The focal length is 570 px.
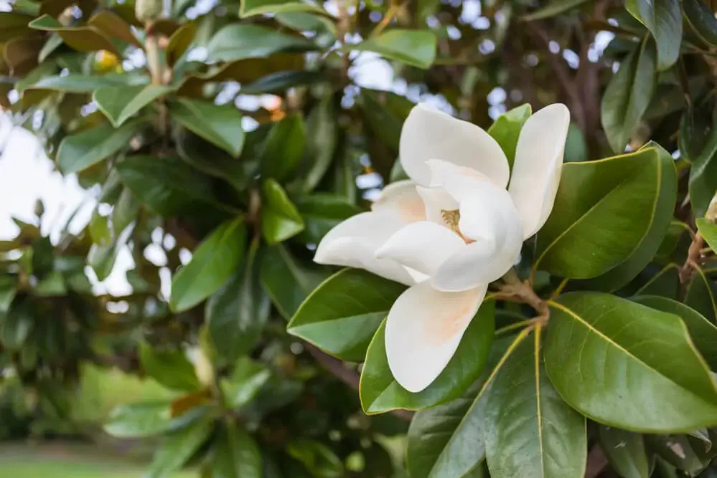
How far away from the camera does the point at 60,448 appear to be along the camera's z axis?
2.48 meters

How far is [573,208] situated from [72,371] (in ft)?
3.74

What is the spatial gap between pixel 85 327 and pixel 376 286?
2.51 feet

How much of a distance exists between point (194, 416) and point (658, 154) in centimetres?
79

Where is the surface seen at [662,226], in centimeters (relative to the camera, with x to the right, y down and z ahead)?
(21, -1, 40)

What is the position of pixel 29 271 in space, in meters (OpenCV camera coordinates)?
(-0.49, 0.05, 0.86)

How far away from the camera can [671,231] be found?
1.57ft

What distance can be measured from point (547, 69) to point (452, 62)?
1.56 ft

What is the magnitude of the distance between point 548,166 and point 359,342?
0.20 meters

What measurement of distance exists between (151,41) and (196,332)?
2.00ft

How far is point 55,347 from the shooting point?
99 centimetres

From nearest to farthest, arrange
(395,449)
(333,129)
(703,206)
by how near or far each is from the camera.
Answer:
(703,206) → (333,129) → (395,449)

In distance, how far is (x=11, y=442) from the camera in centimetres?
244

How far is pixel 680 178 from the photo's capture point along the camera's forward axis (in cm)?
55

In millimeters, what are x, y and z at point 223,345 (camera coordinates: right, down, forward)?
(-160, 126, 678)

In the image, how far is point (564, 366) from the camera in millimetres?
396

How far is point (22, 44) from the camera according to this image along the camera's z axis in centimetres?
72

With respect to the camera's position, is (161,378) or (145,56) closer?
(145,56)

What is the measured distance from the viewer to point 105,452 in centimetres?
252

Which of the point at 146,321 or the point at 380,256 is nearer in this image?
the point at 380,256

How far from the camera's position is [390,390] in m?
0.41

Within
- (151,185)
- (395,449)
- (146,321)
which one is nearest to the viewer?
(151,185)
